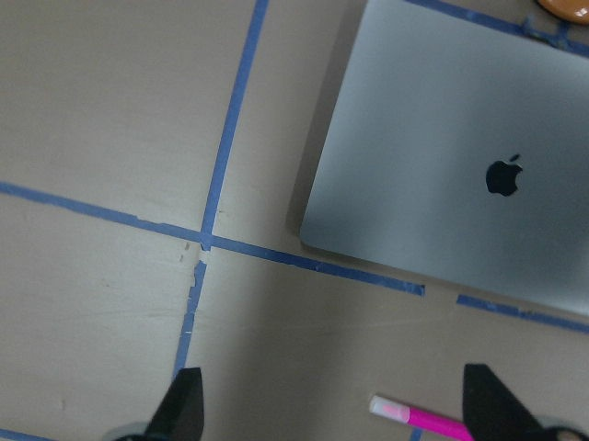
**Question:** Which gripper-frame move puts the fingers right at the notebook?
**Answer:** The fingertips will meet the notebook after a gripper-frame move of 125 mm right, 90 mm up and 216 mm forward.

**Question:** How big is the sideways gap from the hand to the pen, and which way?
**Answer:** To be in line with the pen, the fingertips should slide 103 mm right.

**Question:** Am I supposed to move up or down in my camera frame to point at the pen?
**Answer:** The gripper, to aim squarely at the pen, must move in the image down.

**Question:** Along the gripper's axis, how far is the pen ahead of the jaws?
**Answer:** Looking down the gripper's axis, the fingertips are behind the pen by 233 mm.

